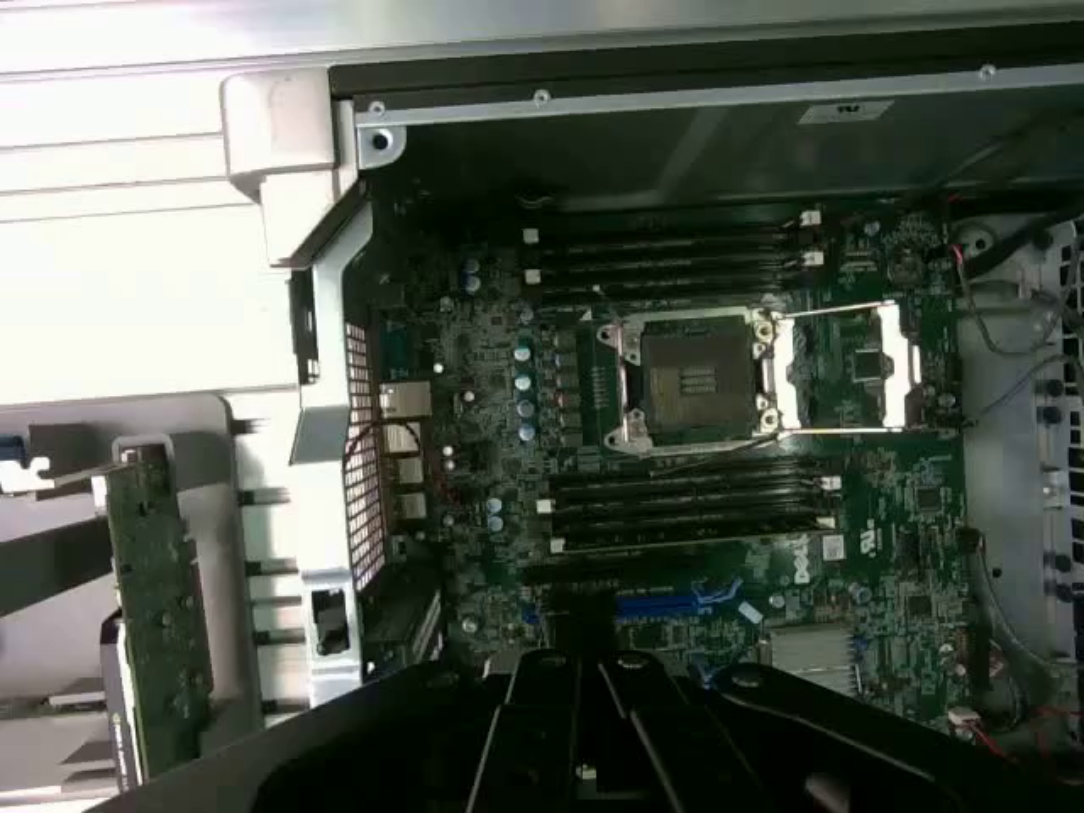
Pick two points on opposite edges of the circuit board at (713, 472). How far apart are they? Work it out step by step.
Actual size ≈ 28.8 cm
Edge pixels: (425, 483), (961, 463)
Size in the image = √((961 − 425)² + (483 − 463)²) = 536 px
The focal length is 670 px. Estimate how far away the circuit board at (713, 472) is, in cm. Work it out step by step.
Distance = focal length × actual size ÷ size in the image = 670 × 28.8 ÷ 536 = 36.0 cm
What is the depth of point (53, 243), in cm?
36.4
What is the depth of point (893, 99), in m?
0.231
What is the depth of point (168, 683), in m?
0.313
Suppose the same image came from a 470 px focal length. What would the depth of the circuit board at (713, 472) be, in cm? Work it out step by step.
Distance = focal length × actual size ÷ size in the image = 470 × 28.8 ÷ 536 = 25.3 cm
